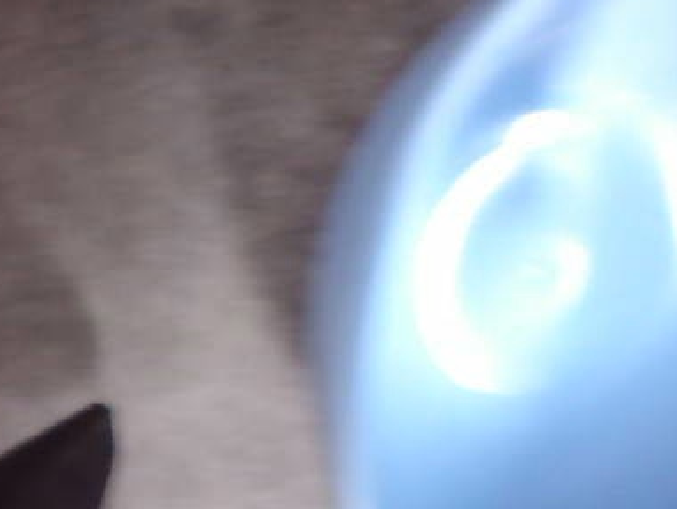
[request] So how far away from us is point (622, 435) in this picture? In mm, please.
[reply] About 171 mm.
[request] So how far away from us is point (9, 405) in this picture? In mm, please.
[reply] About 139 mm.
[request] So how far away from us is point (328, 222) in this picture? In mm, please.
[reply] About 152 mm.
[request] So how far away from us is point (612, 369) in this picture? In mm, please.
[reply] About 172 mm.
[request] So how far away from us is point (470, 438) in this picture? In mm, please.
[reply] About 162 mm.
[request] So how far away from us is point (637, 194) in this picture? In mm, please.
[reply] About 166 mm.
